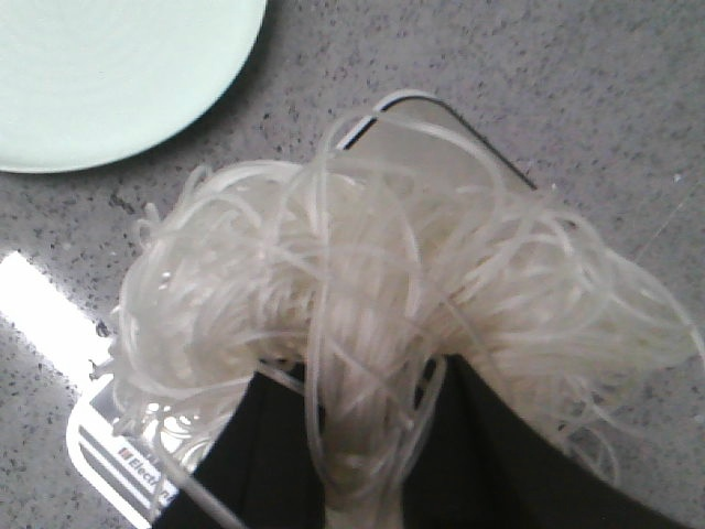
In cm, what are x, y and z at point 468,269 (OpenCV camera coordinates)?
(2.7, 0.4, 12.4)

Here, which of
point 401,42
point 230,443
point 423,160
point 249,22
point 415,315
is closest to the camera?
point 230,443

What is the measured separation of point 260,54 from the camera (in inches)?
9.98

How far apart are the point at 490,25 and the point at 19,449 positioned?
0.284 meters

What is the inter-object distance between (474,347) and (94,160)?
0.578 ft

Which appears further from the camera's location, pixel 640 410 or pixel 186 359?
pixel 640 410

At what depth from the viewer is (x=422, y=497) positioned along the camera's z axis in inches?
3.37

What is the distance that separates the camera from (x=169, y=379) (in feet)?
0.439

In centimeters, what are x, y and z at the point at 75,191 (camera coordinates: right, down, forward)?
(-11.7, -2.6, 23.4)

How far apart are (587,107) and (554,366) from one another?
189 millimetres

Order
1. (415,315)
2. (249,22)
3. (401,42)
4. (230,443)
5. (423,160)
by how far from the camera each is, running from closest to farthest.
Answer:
(230,443) → (415,315) → (423,160) → (249,22) → (401,42)

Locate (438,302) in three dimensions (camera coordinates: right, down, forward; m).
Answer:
(0.019, 0.011, 0.118)

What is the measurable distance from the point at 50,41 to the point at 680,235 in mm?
308

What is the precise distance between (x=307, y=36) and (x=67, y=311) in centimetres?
16.3

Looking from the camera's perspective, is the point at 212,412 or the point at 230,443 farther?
the point at 212,412

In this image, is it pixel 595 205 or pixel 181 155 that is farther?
pixel 595 205

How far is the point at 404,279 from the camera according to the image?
116mm

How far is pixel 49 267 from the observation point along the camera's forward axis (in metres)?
0.228

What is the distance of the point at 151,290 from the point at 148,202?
114mm

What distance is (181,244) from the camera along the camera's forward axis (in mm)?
132

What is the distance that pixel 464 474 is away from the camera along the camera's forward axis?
0.270 ft

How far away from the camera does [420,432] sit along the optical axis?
0.094 meters

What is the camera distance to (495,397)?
0.090 metres
